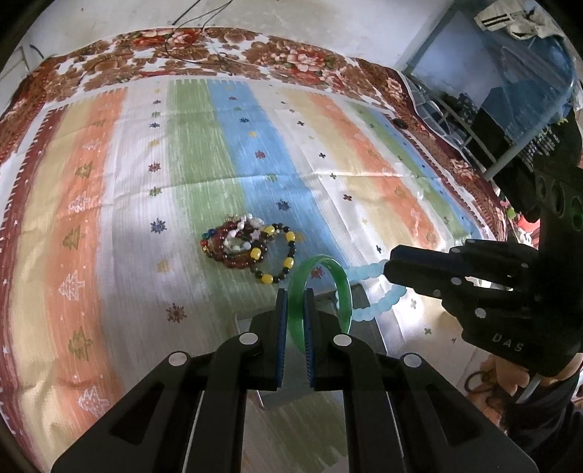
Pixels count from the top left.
Q1. Need depth of pixel x=270, y=114 from the camera. (Unit: inches) Roughly is fine.
A1. Roughly 19 inches from the viewpoint.

Q2. Report the point-to-point distance between pixel x=270, y=114 and pixel x=126, y=227. (Unit: inches) Roughly is fine.
A2. ~16 inches

Q3. Determine whether pixel x=385, y=171 or pixel x=332, y=215 is closer to the camera.
A3. pixel x=332, y=215

Q4. Checking: how far is pixel x=126, y=227 from my camera right now (inches)? Roughly is fine.
A4. Depth: 9 inches.

Q5. Judge whether pixel x=353, y=256 lies more than 34 inches away from the camera.
A5. Nope.

Q6. What's the distance from my viewpoint to pixel x=99, y=225 (inches)? Roughly is fine.
A6. Close to 9 inches.

